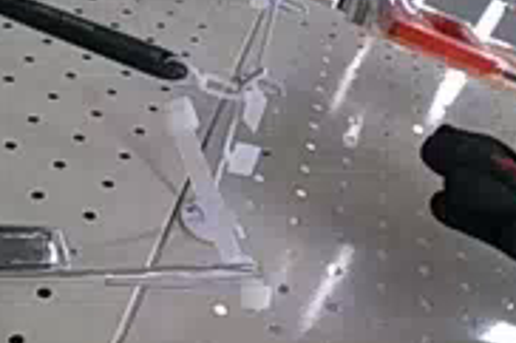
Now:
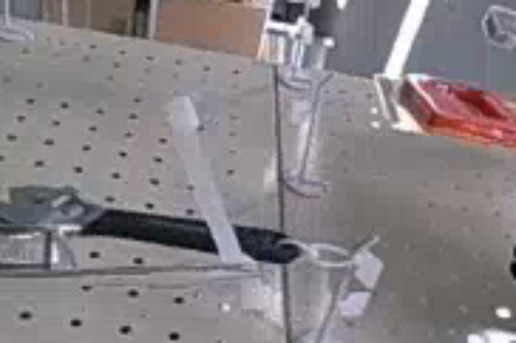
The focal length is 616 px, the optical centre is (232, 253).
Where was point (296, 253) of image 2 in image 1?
[183, 74]
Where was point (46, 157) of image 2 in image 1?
out of view
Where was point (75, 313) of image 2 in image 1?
out of view
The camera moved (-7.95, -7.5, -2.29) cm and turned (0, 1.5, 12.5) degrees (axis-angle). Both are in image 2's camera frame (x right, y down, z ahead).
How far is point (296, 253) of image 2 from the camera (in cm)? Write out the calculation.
In image 1: (183, 74)
Lens distortion: small
Without the rotation = (183, 74) rotated by (0, -1.5, -12.5) degrees = (129, 90)
Disparity in x = 129 - 296 = -167 px
Pixels from centre = 129 - 232 = -103 px
Depth = (focal length * move right - pixels from centre * move ahead) / disparity = (616 * (-7.95) - (-103) * (-2.29)) / (-167) = (-4897.2 - 235.87) / (-167) = -5133.07 / (-167) = 30.7 cm
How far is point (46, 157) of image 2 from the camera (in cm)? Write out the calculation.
In image 1: out of view, so can't triangulate
Depth: about 46.3 cm
